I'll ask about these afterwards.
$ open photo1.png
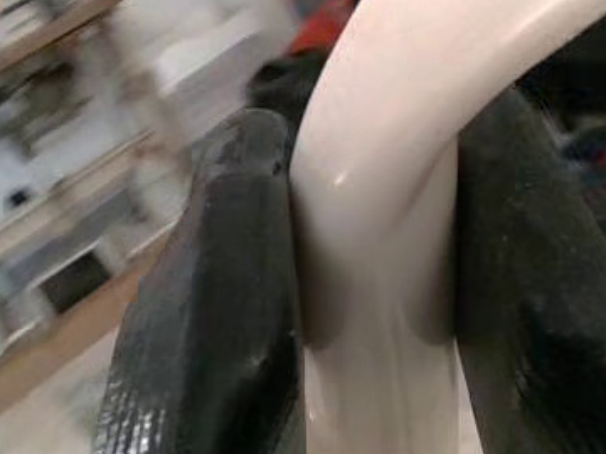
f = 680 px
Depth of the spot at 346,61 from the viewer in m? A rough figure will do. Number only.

0.07

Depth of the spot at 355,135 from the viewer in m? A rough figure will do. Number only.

0.07

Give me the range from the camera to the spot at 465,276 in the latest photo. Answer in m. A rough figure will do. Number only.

0.07

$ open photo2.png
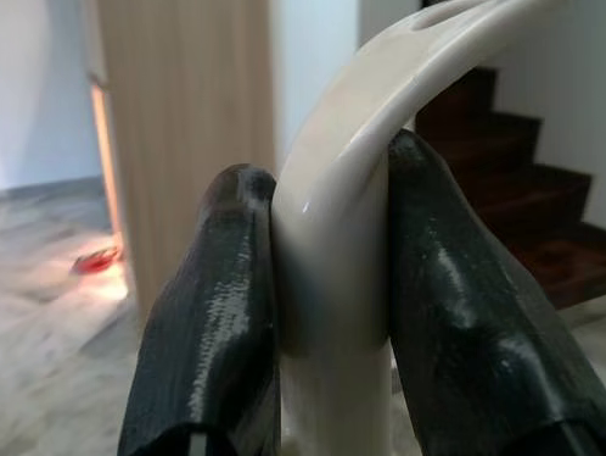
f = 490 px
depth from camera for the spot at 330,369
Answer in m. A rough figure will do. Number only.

0.08

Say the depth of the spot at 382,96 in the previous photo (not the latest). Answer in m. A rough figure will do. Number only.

0.06

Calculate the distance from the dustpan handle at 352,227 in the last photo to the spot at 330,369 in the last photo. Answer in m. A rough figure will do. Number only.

0.03

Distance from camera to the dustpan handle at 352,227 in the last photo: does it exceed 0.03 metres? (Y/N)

Y

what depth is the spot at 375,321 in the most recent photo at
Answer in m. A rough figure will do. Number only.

0.08

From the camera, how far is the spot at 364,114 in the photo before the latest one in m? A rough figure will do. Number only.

0.06

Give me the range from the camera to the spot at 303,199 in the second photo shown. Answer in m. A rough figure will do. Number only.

0.07

